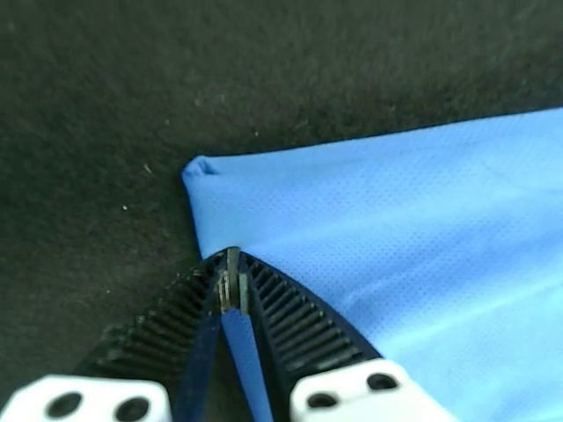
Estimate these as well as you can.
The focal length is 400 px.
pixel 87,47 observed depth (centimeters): 12.0
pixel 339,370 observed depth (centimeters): 8.0
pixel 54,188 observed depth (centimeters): 13.3
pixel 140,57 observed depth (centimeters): 12.2
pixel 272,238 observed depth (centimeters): 13.6
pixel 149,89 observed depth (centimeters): 12.5
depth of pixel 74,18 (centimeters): 11.7
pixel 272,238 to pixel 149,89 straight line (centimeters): 6.2
